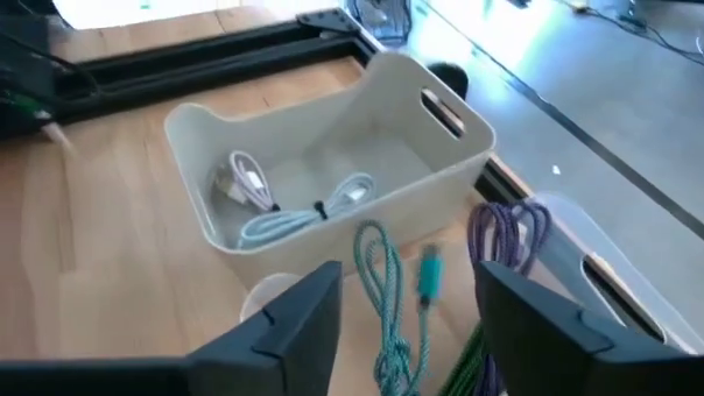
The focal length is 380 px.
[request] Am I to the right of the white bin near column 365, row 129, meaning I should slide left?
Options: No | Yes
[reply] Yes
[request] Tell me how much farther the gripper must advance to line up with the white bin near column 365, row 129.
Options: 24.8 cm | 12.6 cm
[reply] 24.8 cm
